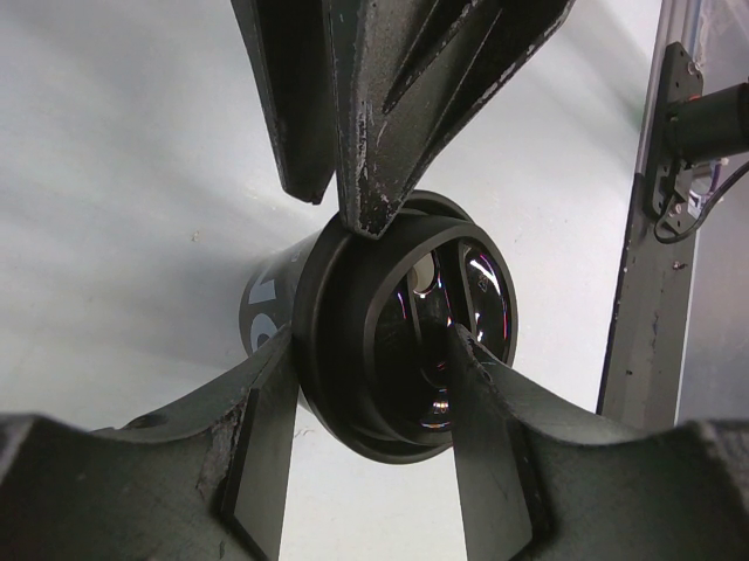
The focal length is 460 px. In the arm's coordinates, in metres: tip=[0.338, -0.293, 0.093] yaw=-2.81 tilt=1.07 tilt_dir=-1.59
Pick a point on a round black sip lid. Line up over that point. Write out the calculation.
Round black sip lid: pixel (378, 303)
Going straight down, the gripper lands at: (372, 338)
Error right in the picture ~ -0.012 m
Error up in the picture ~ 0.011 m
Picture right, in the arm's axes = (cos(yaw), sin(yaw)) = (cos(-2.81), sin(-2.81)) = (-0.946, -0.326)
Picture up, in the arm's axes = (-sin(yaw), cos(yaw)) = (0.326, -0.946)
Move = error right * picture right + error up * picture up = -0.012 * (-0.946, -0.326) + 0.011 * (0.326, -0.946) = (0.015, -0.006) m
Goal = tip + move = (0.338, -0.293) + (0.015, -0.006) = (0.353, -0.299) m
Length of the move = sqrt(0.015**2 + (-0.006)**2) = 0.016 m
Lined up to begin with (within 0.02 m)? 0.016 < 0.02, so yes
